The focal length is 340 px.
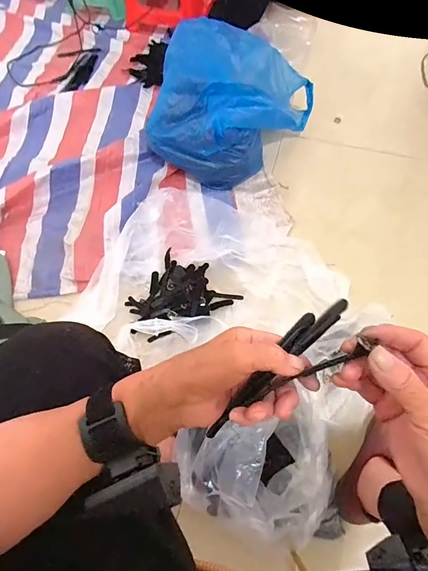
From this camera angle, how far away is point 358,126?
1064 mm

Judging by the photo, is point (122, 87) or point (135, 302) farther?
point (122, 87)

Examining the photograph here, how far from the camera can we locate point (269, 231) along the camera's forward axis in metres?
0.846

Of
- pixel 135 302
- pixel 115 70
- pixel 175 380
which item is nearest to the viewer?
pixel 175 380

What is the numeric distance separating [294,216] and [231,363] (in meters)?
0.732

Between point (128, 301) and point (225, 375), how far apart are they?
604 mm

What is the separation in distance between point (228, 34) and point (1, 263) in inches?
32.04

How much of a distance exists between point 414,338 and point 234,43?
897 mm

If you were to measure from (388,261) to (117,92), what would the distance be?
0.972 m

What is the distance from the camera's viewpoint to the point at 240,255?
2.709ft

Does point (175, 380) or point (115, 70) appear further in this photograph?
point (115, 70)

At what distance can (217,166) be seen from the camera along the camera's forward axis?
86.6 cm

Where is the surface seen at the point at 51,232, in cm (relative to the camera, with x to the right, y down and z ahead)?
(-43.0, -13.9, 91.1)

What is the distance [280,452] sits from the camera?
65.1 cm

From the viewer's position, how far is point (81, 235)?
0.894m

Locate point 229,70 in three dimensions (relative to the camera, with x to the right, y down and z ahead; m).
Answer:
(0.038, -0.529, 0.847)

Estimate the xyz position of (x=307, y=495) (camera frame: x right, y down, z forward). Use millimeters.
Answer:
(148, 332, 545)

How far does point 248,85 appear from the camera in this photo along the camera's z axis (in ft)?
2.832

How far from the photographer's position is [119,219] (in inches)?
34.78

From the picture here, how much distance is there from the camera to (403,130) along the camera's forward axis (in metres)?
1.063

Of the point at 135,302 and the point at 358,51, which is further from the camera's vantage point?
the point at 358,51

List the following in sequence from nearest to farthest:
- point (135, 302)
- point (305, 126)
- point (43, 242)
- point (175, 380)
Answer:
point (175, 380), point (135, 302), point (43, 242), point (305, 126)

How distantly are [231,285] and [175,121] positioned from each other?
43.9 centimetres
